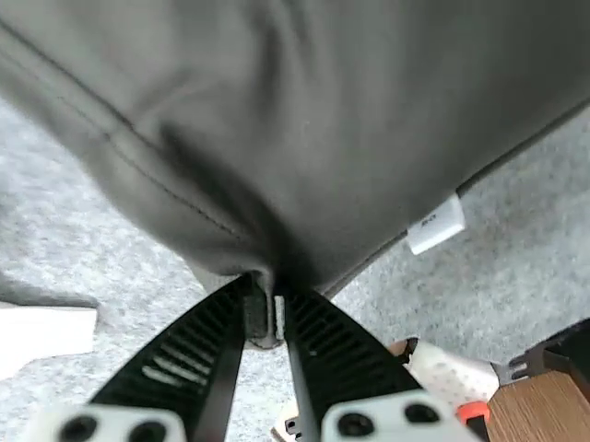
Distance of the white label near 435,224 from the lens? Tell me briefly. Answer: Maybe 17.8 centimeters.
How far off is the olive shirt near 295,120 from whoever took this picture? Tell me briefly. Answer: The depth is 15.1 centimeters.
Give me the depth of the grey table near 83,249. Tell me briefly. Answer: Somewhere near 17.2 centimeters.
